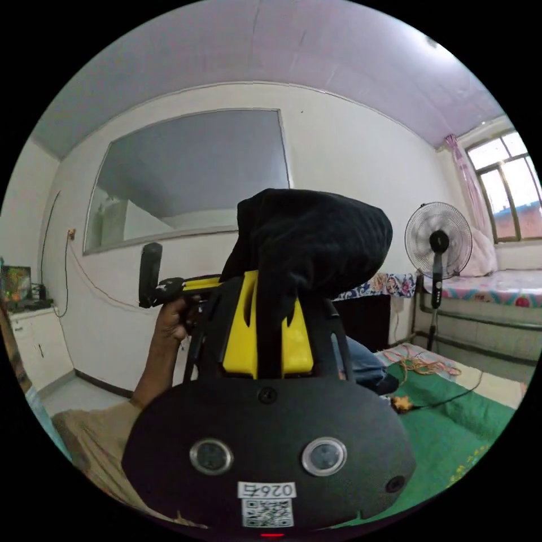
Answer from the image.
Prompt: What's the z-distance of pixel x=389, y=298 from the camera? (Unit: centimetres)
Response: 101.2 cm from the camera.

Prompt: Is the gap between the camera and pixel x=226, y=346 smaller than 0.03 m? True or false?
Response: False.

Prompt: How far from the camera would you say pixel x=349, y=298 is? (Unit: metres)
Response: Approximately 0.968 m.

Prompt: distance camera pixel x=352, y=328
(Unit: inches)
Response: It's about 38.0 in away.

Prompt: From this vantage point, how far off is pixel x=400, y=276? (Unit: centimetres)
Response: Its depth is about 104.6 cm.

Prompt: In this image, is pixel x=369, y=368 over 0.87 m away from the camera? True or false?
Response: False.

